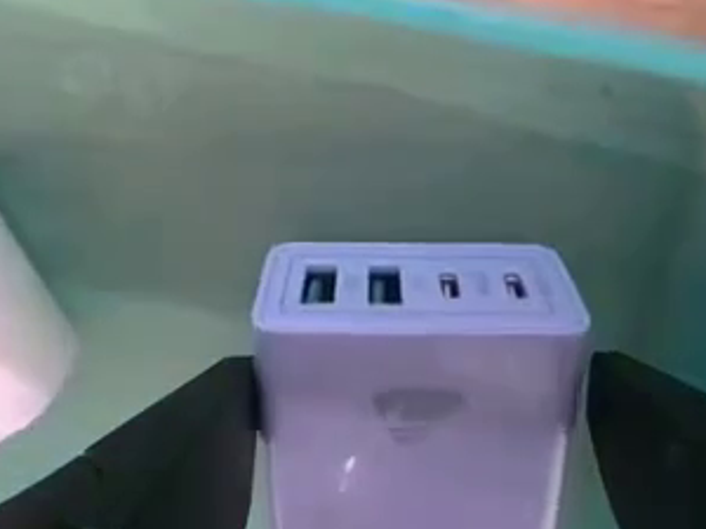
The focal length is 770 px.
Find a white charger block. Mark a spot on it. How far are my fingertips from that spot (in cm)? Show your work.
Where the fingertips would meet: at (441, 380), depth ≈ 10.9 cm
White charger block: at (422, 337), depth ≈ 9.6 cm
Forward = object depth − fingertip depth = 9.6 − 10.9 = -1.3 cm
Right of the fingertips ≈ -0.4 cm
Down from the fingertips ≈ -0.8 cm
Straight-line distance = √(forward² + right² + down²) = √((-1.3)² + (-0.4)² + (-0.8)²) = 1.6 cm
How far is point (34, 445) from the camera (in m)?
0.14
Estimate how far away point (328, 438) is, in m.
0.10
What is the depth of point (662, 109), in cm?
11.3
